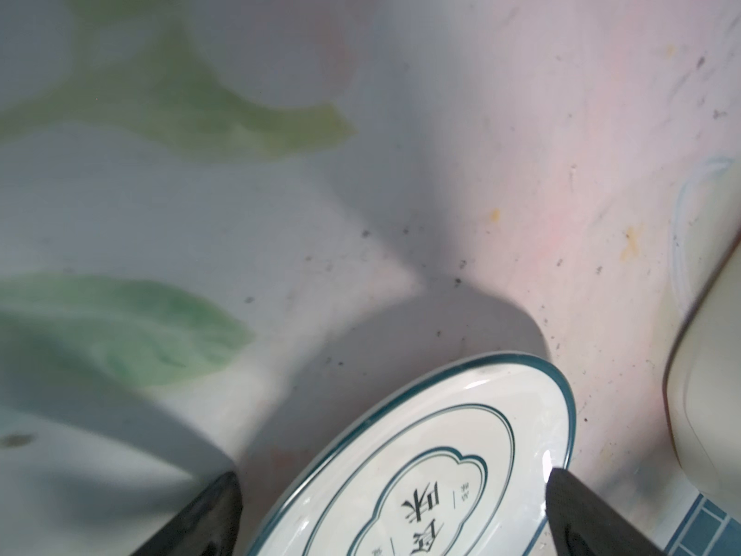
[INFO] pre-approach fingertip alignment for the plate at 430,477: 2cm right; 4cm down.
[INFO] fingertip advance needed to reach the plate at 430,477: 3cm.
